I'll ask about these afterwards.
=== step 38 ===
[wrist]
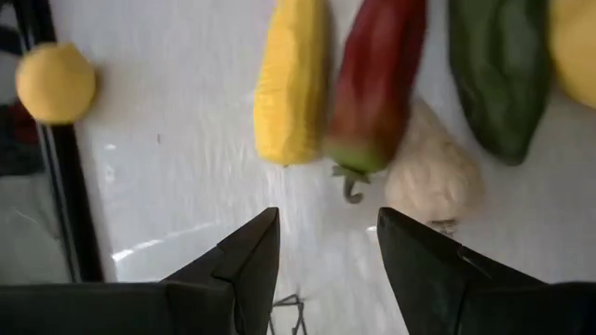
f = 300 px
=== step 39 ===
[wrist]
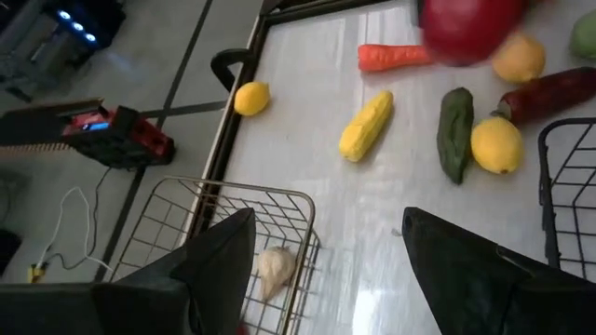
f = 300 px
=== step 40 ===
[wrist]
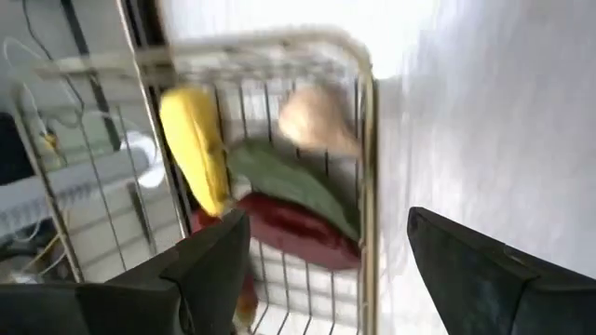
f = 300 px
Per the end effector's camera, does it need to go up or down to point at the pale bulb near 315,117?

Up

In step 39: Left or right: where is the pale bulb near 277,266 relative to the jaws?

Left

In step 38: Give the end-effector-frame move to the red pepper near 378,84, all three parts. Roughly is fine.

Right by 3 cm, up by 4 cm, forward by 6 cm

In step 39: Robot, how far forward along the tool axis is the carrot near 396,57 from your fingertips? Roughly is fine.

40 cm

